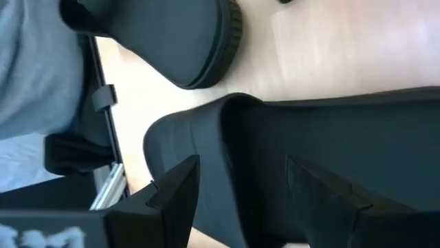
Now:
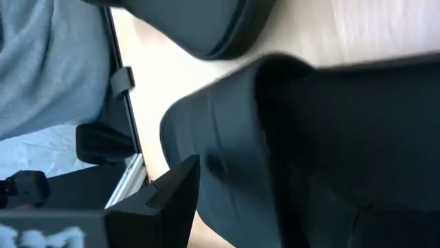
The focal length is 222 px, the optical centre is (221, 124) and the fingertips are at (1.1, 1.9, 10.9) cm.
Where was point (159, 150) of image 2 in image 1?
[142, 160]
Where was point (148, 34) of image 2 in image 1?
[132, 58]
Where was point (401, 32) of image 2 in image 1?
[320, 76]
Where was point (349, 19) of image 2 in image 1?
[289, 66]
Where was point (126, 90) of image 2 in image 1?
[108, 105]
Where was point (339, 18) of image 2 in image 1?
[283, 65]
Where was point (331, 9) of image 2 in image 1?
[277, 58]
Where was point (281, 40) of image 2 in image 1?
[242, 78]
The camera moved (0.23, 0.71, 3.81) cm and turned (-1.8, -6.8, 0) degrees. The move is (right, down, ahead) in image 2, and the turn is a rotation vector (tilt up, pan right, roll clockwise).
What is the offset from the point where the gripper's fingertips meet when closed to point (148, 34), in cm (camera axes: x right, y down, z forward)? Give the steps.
Match in image 1: (132, 58)
Lens distortion: small
Without the rotation = (132, 58) rotated by (1.8, 6.8, 0) degrees = (161, 53)
Disparity in y = 53 − 34 = 19 px
Pixels from centre = 53 − 124 = -71 px
Depth = (focal length × move down − pixels from centre × move ahead) / disparity = (222 × 0.71 − (-71) × 3.81) / 19 = (157.62 − (-270.51)) / 19 = 428.13 / 19 = 22.5 cm
Right of the camera = (x − centre x) × depth / focal length = (148 − 221) × 22.5 / 222 = -7.4 cm
Down from the camera = (y − centre y) × depth / focal length = (34 − 124) × 22.5 / 222 = -9.1 cm
From the fingertips = (right, down, depth) − fingertips = (-7.4, -9.1, 22.5) − (1.1, 1.9, 10.9) = (-8.5, -11.0, 11.6) cm
Between the fingers? no
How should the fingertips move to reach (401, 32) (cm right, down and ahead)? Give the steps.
Match in image 1: (320, 76)
Lens distortion: small
Without the rotation = (320, 76) rotated by (1.8, 6.8, 0) degrees = (354, 65)
Disparity in x = 354 − 401 = -47 px
Pixels from centre = 354 − 221 = 133 px
Depth = (focal length × move right − pixels from centre × move ahead) / disparity = (222 × 0.23 − 133 × 3.81) / (-47) = (51.06 − 506.73) / (-47) = -455.67 / (-47) = 9.7 cm
Right of the camera ≈ 8.0 cm
Down from the camera ≈ -4.1 cm
From the fingertips = (right, down, depth) − fingertips = (8.0, -4.1, 9.7) − (1.1, 1.9, 10.9) = (6.9, -6.0, -1.2) cm
Between the fingers? no
